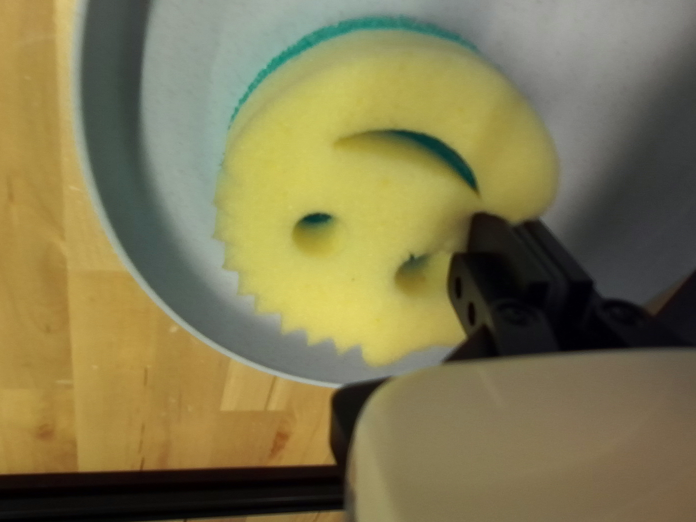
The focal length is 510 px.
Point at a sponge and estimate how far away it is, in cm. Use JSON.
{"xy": [377, 194], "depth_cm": 14.4}
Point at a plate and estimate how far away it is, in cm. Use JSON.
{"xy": [173, 145], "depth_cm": 16.7}
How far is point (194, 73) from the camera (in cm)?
15.4
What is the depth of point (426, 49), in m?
0.123
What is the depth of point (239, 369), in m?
0.250
